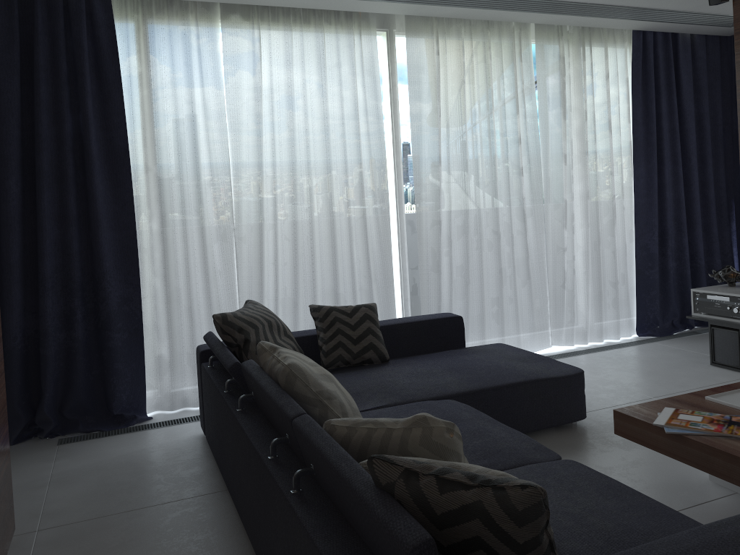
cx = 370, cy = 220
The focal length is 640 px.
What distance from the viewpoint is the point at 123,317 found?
384 cm

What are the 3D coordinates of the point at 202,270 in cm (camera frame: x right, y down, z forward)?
(-106, 32, 405)

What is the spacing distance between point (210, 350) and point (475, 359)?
1463mm

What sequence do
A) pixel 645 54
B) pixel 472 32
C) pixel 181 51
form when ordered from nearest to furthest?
pixel 181 51 → pixel 472 32 → pixel 645 54

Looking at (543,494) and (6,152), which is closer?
(543,494)

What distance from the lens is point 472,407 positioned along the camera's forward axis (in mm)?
2853

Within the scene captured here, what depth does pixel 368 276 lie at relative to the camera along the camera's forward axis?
4.46 metres

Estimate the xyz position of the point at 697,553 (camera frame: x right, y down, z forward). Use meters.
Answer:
(0.63, 0.64, 1.23)

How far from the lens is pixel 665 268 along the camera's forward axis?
215 inches

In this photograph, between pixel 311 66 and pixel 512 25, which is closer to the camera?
pixel 311 66

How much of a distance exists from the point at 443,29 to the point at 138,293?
279 centimetres

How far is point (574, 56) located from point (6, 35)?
4008 millimetres

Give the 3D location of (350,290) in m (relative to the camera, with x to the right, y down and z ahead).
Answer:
(-0.13, 0.48, 4.44)

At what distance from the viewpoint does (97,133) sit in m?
3.80

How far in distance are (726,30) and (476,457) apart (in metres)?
4.86

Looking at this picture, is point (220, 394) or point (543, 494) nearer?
point (543, 494)

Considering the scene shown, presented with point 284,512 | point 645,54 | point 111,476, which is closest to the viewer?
point 284,512

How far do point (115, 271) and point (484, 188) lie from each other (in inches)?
105

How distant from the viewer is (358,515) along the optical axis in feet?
4.67

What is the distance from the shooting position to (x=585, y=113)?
16.7 ft

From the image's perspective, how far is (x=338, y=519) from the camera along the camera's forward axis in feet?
5.23

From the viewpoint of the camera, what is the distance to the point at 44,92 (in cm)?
365

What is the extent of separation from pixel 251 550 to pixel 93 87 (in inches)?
109
